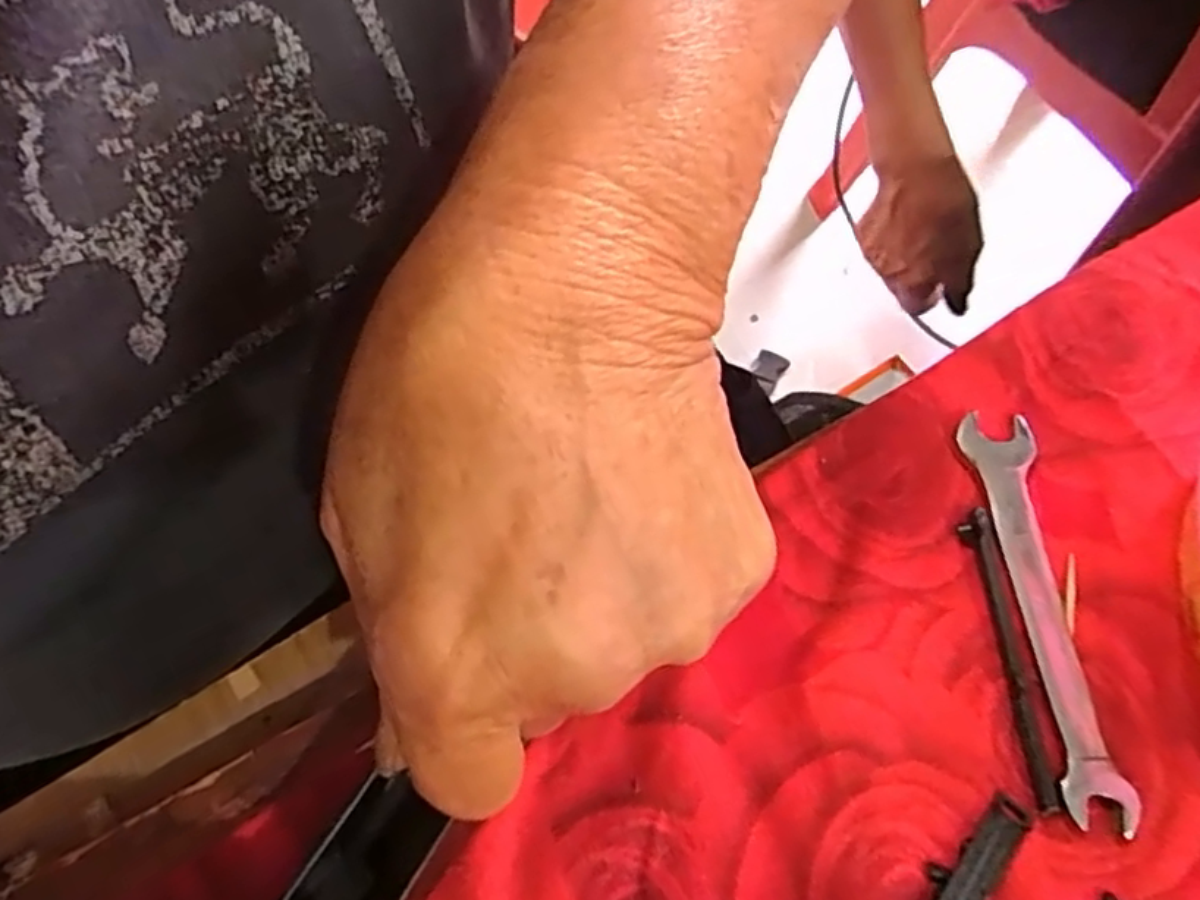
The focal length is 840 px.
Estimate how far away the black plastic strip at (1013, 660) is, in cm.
23.3
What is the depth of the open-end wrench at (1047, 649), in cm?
23.6
